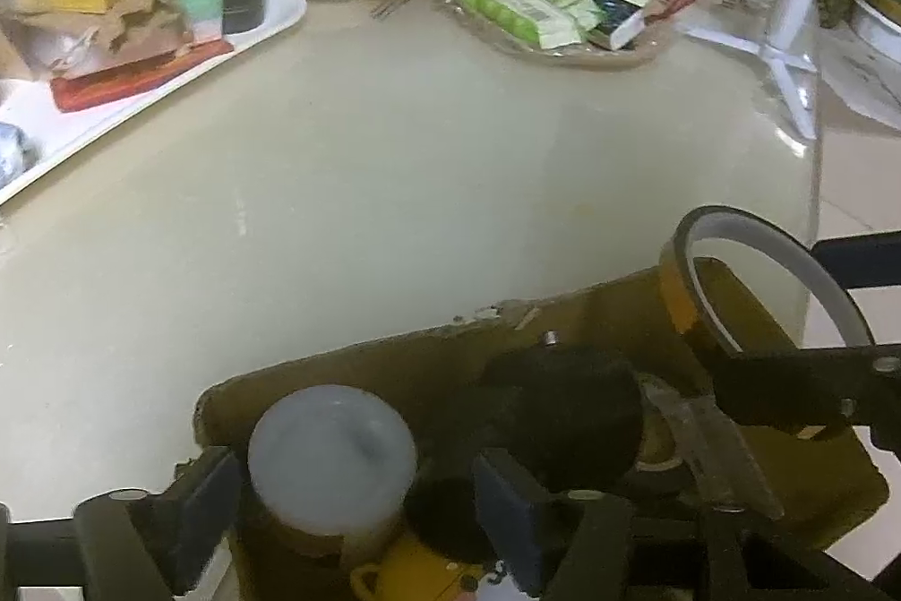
How much distance separates the camera from the yellow mug? Answer in centimeters.
About 20 centimeters
For my lab report, what is the width of the white-lidded jar? Answer in centimeters.
About 5 centimeters
So how far away from us is the brown cardboard box in this picture? Answer in centimeters.
About 23 centimeters
